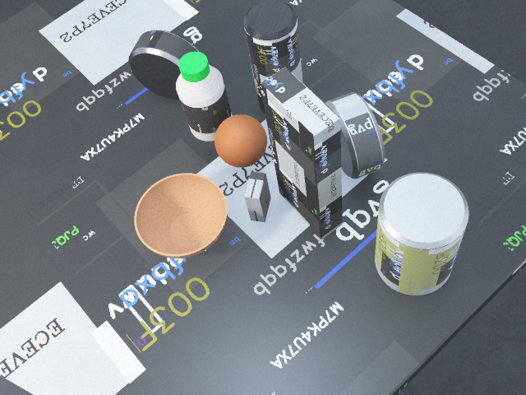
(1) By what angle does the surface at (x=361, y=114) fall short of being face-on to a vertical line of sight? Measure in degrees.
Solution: 10°
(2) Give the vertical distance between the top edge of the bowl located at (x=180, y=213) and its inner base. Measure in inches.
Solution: 1.4 inches
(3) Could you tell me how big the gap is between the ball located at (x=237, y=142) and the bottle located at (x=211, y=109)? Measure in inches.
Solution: 0.3 inches
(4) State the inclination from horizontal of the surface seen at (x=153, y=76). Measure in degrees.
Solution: 90°
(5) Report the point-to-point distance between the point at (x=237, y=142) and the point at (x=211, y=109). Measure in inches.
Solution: 2.0 inches
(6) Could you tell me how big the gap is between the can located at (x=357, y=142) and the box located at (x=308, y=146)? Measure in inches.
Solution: 1.3 inches
